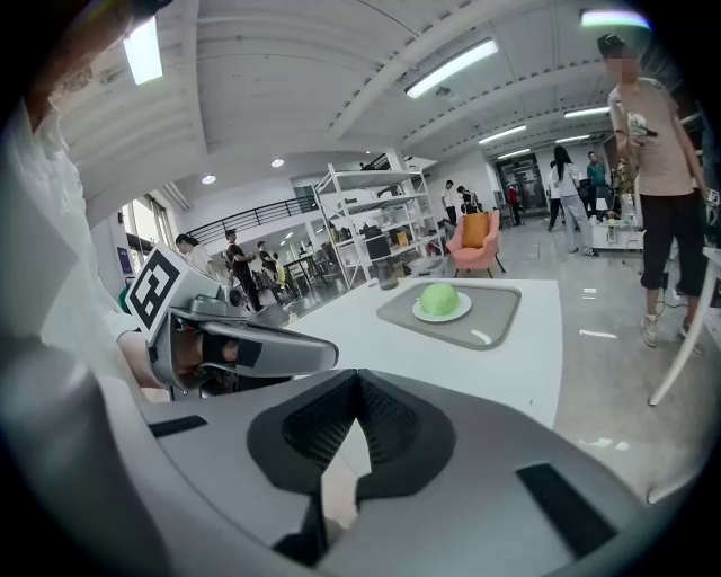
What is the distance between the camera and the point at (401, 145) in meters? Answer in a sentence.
That's 3.16 metres.
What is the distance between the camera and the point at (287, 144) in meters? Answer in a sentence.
That's 2.05 metres.
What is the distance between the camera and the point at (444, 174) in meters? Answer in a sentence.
That's 4.88 metres.
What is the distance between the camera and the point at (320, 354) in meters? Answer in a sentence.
That's 0.13 metres.
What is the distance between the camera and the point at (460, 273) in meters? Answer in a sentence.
That's 2.39 metres.
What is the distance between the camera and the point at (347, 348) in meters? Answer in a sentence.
That's 0.41 metres.
